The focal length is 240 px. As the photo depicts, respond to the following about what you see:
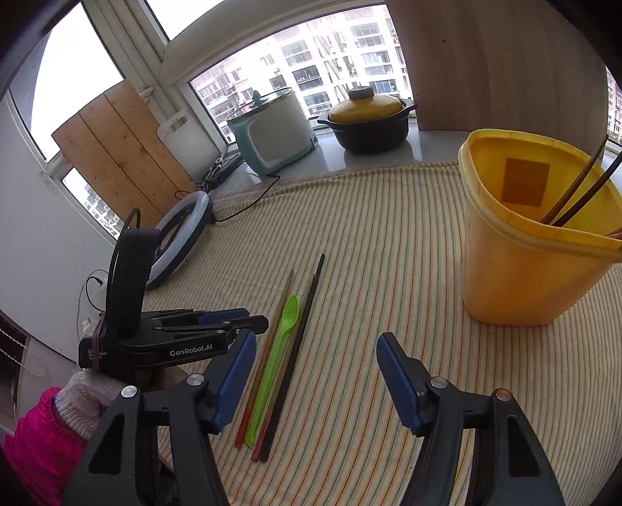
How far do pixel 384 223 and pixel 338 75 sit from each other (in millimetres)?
450

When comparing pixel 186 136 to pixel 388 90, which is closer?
pixel 388 90

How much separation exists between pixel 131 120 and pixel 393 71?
65.8 centimetres

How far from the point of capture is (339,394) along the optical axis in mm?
191

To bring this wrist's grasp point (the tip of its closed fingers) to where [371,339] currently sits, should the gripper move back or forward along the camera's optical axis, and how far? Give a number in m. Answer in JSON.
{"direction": "forward", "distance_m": 0.082}

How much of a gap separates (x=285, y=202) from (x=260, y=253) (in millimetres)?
106

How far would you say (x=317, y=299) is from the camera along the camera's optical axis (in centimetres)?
25.7

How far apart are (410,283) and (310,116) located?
0.555 metres

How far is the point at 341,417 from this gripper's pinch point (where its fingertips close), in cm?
10.6

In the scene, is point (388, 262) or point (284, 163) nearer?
point (388, 262)

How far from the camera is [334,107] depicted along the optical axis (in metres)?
0.383

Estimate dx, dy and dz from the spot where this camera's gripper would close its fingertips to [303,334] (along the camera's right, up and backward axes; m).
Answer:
(-0.010, -0.030, -0.110)

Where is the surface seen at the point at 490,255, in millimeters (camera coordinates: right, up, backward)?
(108, 8, -115)

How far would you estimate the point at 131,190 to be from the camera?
0.439 meters

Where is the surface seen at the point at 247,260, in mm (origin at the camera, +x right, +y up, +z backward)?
(-93, 13, -334)

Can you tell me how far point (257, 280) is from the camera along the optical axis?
0.998 ft

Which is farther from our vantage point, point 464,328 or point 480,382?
point 464,328

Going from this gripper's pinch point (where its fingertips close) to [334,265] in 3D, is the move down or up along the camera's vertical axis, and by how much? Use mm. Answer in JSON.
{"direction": "up", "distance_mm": 41}

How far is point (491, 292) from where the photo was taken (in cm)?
13.6

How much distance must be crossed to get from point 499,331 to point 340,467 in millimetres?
184

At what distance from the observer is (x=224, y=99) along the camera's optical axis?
54.8 centimetres

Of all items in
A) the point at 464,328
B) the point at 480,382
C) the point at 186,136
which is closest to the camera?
the point at 480,382

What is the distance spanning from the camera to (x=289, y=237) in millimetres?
330

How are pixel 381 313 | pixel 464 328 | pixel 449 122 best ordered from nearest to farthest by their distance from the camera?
pixel 464 328
pixel 381 313
pixel 449 122

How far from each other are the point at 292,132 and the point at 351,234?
0.983 feet

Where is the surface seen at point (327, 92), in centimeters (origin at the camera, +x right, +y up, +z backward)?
(4.1, 45.6, -49.2)

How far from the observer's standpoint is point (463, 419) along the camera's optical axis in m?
0.052
